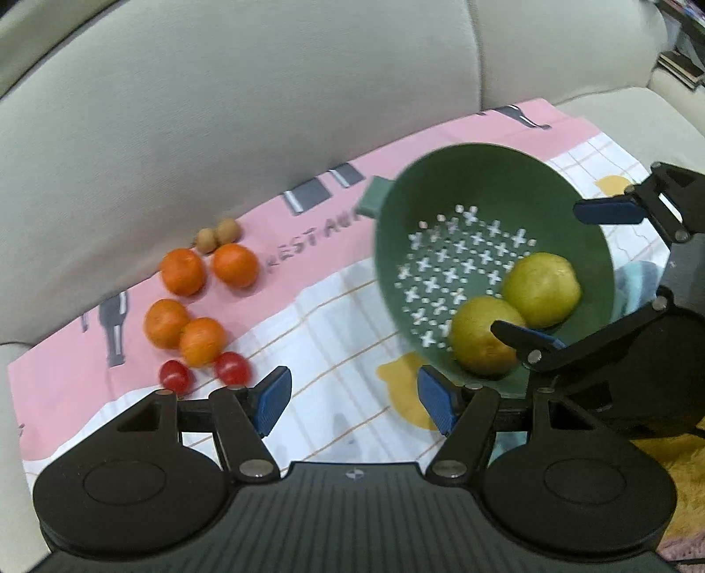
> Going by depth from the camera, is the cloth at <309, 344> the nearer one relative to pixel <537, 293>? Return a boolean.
False
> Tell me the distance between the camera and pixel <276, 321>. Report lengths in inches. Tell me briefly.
Pixel <276, 321> lies at roughly 10.7 in from the camera.
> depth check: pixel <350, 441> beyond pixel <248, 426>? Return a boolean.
True
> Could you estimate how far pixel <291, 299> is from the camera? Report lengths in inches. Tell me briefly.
Pixel <291, 299> lies at roughly 10.9 in from the camera.
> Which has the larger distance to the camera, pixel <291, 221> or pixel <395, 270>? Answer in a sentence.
Of pixel <291, 221> and pixel <395, 270>, the more remote from the camera is pixel <291, 221>.
